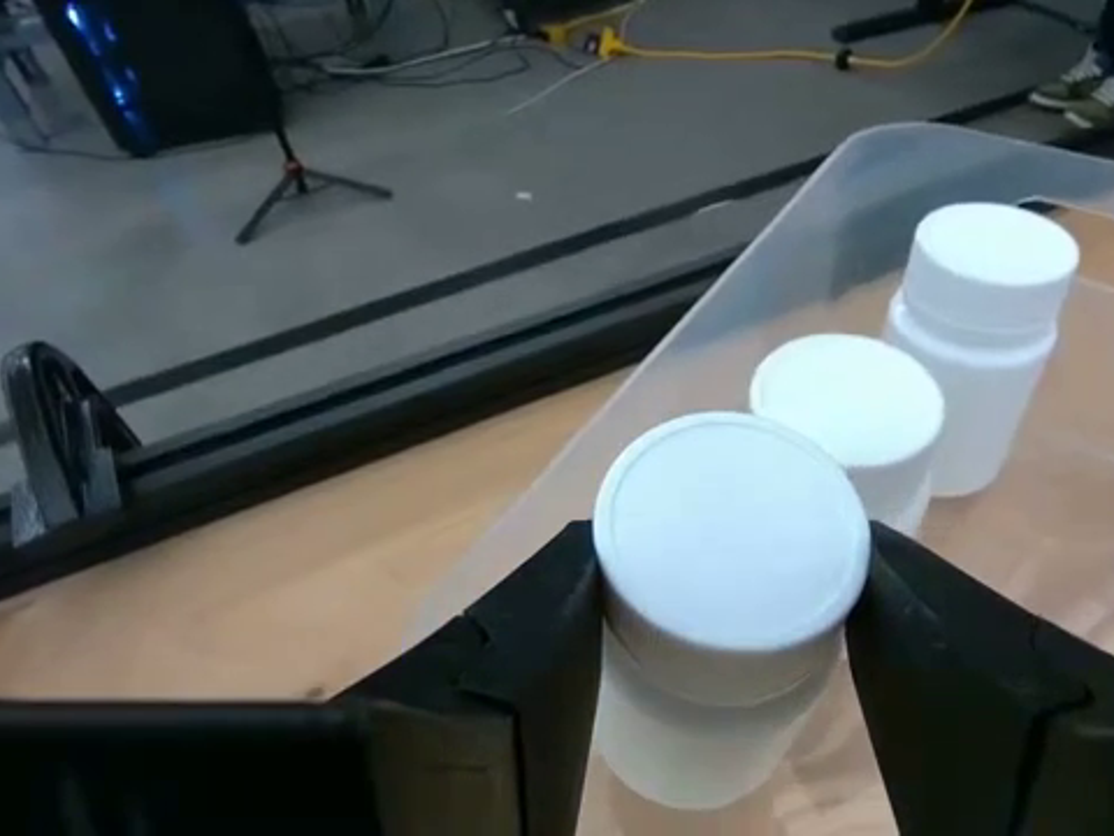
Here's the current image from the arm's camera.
### If a spotlight sweeping sideways lit the white pill bottle seen at (992,263) first and then the cap seen at (729,521), which way was it moving, right or left?
Left

### If the white pill bottle seen at (992,263) were perfectly sharp in this shot, would any blur on the cap seen at (729,521) come from it being in front of the focus or behind the focus?
In front of the focus

### Were the cap seen at (729,521) exchanged with an item placed at the very middle of the picture, in which direction, right or left, would the cap seen at (729,521) be carried?
Left

### If the cap seen at (729,521) gets picked up only if it is not farther from the camera than the white pill bottle seen at (992,263), does the cap seen at (729,521) get picked up?
Yes

